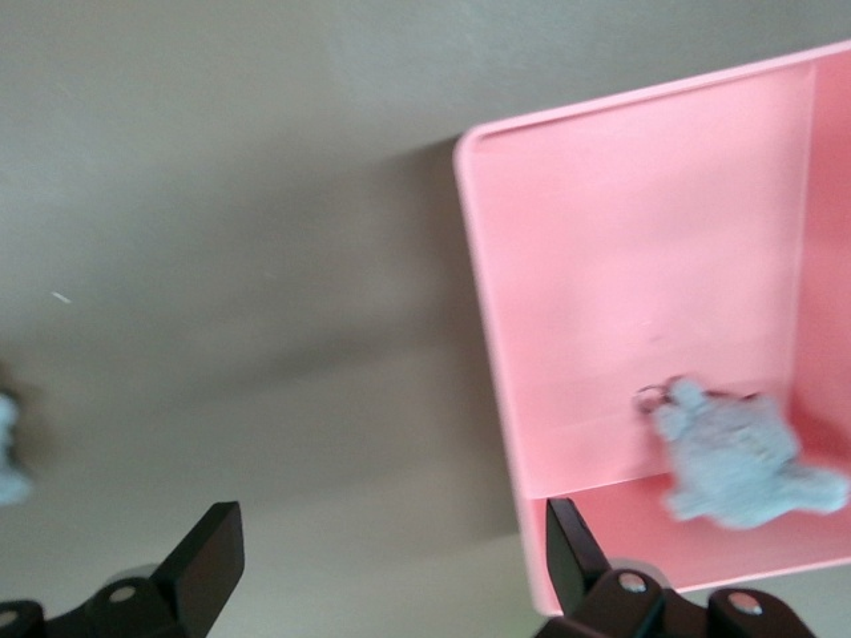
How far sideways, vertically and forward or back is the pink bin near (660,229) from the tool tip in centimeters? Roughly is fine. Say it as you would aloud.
right: seventeen centimetres, up: ten centimetres, forward: nineteen centimetres
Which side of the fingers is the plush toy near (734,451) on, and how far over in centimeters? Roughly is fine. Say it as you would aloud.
right: twenty-two centimetres
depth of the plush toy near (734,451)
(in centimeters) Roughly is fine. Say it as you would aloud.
thirty-five centimetres
